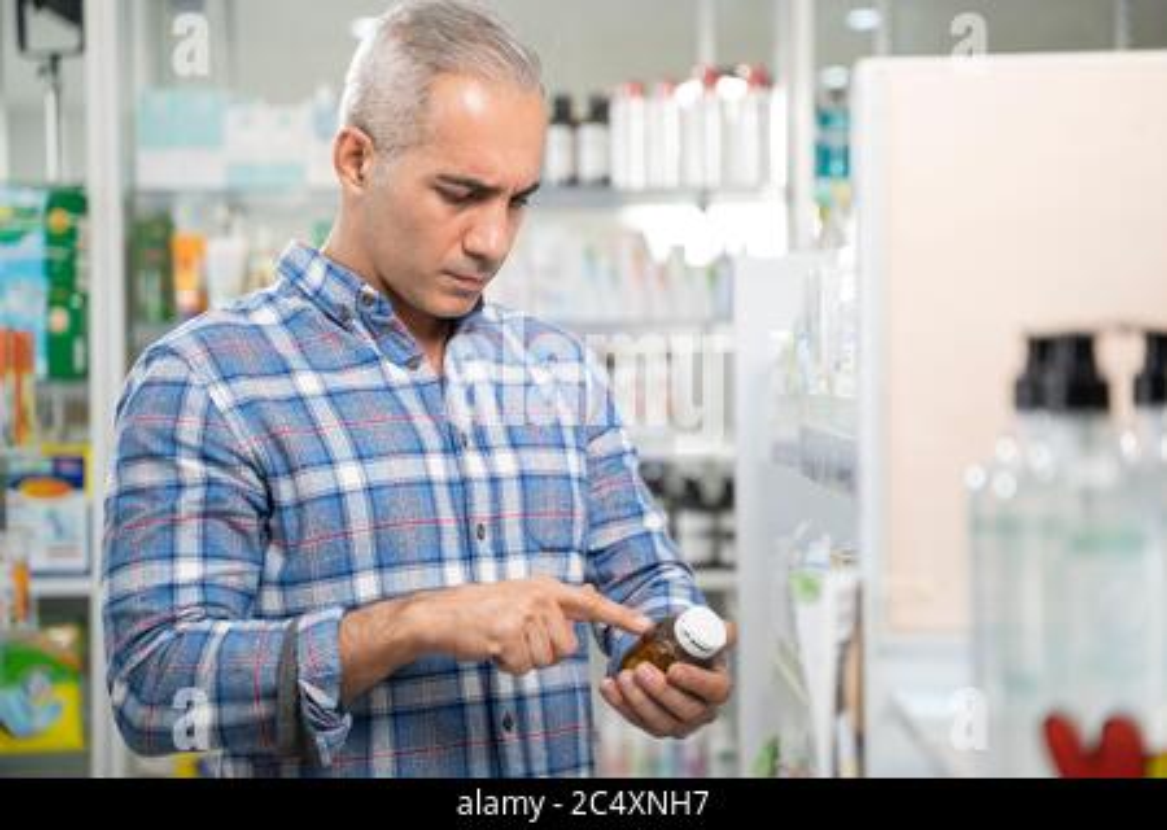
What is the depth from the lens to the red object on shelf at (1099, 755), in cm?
87.4
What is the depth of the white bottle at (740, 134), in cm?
377.3
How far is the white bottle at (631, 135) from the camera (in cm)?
378.1
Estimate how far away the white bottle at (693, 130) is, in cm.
377.5
